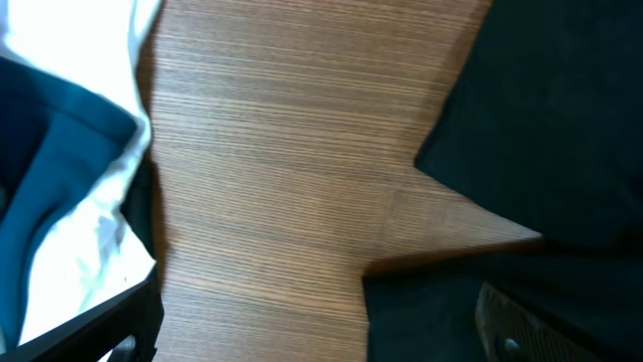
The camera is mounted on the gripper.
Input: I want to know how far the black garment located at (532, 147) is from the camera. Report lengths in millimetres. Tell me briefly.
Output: Its depth is about 211 millimetres.
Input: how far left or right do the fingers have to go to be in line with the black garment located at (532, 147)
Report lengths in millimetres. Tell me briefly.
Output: From here, 138 millimetres to the right.
